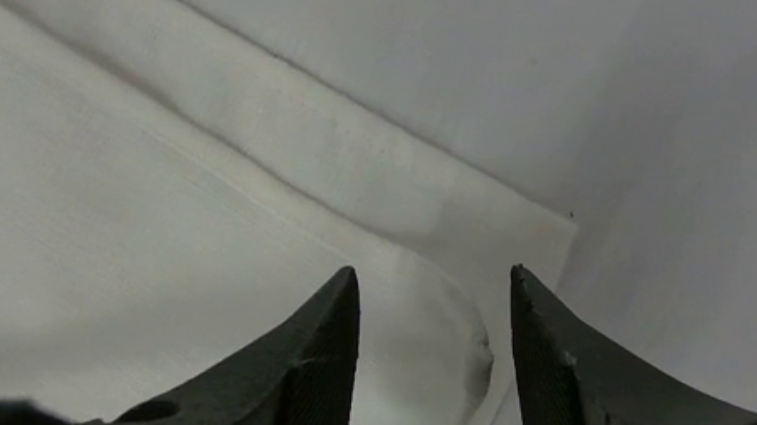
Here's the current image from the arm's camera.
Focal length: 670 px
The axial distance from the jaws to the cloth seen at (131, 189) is 4 cm.
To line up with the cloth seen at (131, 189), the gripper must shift left.
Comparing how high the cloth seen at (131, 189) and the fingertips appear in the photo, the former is higher.
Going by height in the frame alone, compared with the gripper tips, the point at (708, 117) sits higher.
